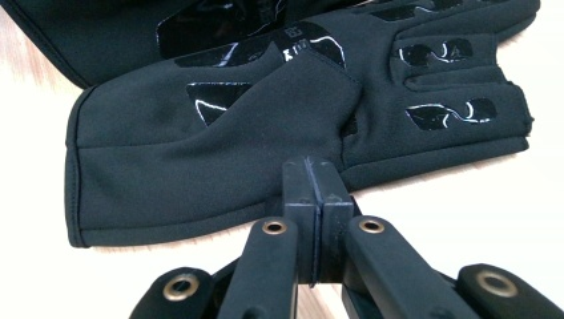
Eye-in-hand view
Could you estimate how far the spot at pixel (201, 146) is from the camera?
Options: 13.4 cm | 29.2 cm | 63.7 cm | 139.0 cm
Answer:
13.4 cm
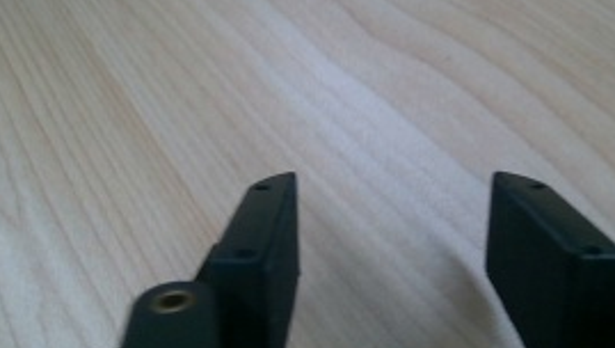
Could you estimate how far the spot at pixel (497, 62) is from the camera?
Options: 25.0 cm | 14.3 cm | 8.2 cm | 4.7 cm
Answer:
14.3 cm
